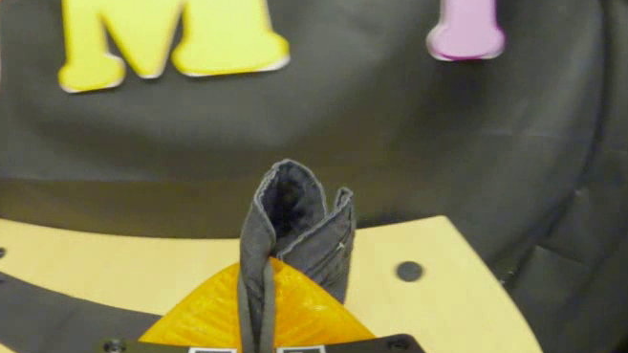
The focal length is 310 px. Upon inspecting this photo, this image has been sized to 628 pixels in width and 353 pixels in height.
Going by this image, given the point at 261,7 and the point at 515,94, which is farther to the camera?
the point at 515,94

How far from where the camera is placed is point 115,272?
1.521 feet

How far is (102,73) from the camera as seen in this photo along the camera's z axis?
1.225 ft

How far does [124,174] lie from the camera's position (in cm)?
48.0

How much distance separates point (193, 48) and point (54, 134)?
0.34m

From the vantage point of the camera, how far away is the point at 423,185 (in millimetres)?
613

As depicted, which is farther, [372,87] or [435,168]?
[435,168]

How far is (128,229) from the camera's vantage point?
1.810 ft

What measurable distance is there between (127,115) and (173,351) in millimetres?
471

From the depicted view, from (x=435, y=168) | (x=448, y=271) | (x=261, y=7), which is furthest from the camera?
(x=435, y=168)

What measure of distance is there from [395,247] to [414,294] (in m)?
0.13

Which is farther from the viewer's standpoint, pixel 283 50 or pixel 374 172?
pixel 374 172

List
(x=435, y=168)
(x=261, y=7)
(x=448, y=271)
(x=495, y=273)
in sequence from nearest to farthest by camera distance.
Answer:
(x=261, y=7), (x=448, y=271), (x=435, y=168), (x=495, y=273)

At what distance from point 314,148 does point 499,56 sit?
40.5 centimetres

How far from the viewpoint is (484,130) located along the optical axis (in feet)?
1.81

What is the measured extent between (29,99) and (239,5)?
17.30 inches

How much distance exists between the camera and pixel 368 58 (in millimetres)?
430

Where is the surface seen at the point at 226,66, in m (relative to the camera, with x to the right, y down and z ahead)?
(-0.124, -0.180, 0.403)

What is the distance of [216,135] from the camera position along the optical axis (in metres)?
0.46

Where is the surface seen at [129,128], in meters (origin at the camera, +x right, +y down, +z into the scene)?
(-0.301, -0.083, 0.432)

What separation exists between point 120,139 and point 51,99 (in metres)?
0.17

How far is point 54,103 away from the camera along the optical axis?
38.2 centimetres

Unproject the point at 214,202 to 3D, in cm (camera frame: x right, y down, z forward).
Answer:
(-18.1, 5.7, 54.4)
